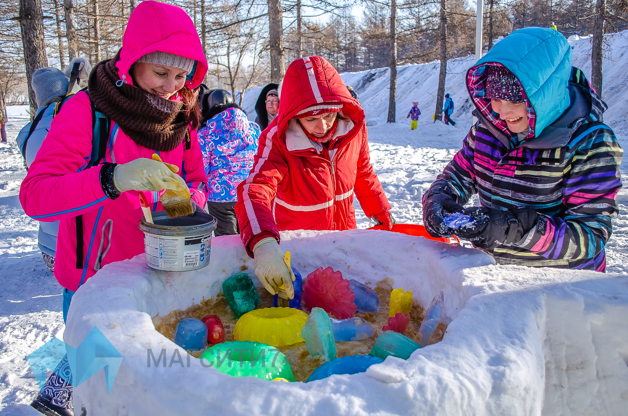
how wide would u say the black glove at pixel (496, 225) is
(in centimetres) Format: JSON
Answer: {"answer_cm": 11}
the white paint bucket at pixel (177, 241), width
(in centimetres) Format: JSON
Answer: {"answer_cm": 19}
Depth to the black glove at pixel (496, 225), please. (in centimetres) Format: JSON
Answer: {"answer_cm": 149}
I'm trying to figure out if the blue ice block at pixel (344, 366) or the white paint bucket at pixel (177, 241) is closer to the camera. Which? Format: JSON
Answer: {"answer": "blue ice block"}
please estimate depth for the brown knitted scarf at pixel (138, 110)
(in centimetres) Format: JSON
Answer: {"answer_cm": 168}
